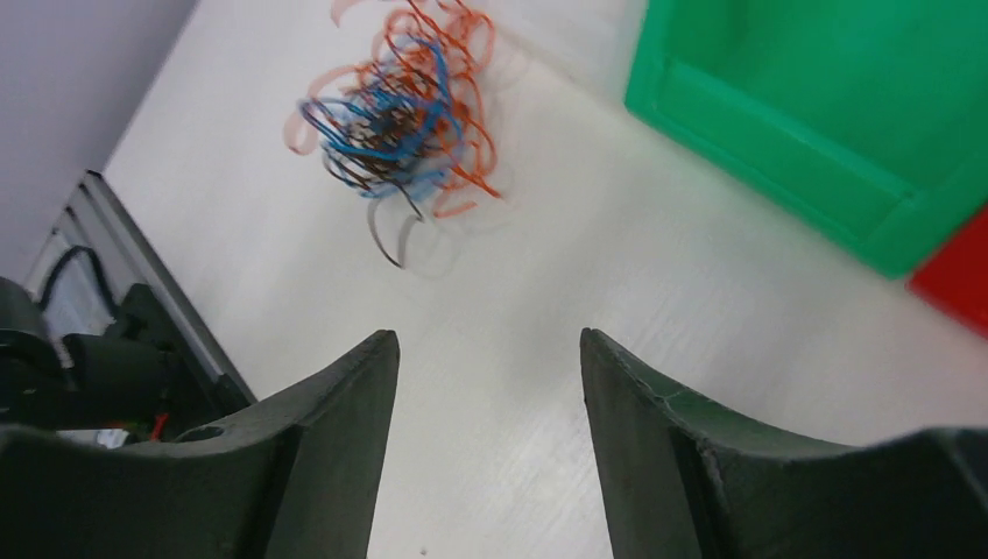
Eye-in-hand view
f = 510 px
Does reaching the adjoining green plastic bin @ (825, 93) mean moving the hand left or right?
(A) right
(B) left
A
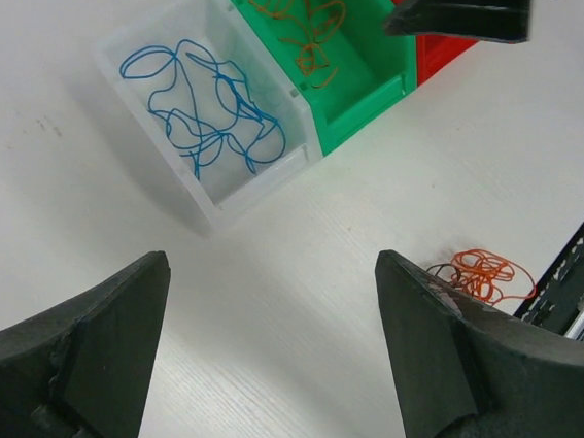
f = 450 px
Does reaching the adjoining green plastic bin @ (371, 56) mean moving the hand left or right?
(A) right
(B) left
A
